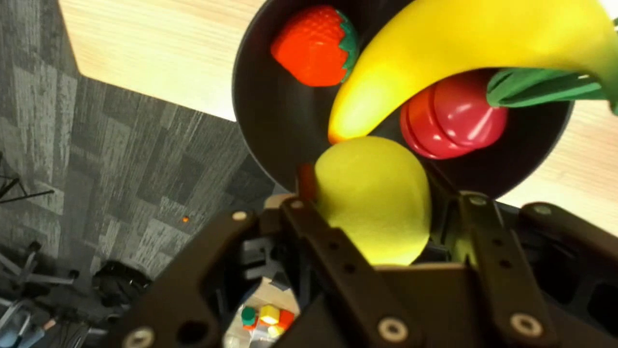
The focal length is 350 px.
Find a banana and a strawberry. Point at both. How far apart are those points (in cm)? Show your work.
Banana: at (449, 43), depth ≈ 14.2 cm
Strawberry: at (314, 48), depth ≈ 19.2 cm
Difference in the image plane ≈ 5.6 cm
Depth difference = 19.2 − 14.2 = 5.0 cm
Distance = √(difference in the image plane² + depth difference²) = √(5.6² + 5.0²) = 7.5 cm
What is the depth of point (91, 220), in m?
1.85
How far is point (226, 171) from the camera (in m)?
1.42
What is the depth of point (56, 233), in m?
2.03
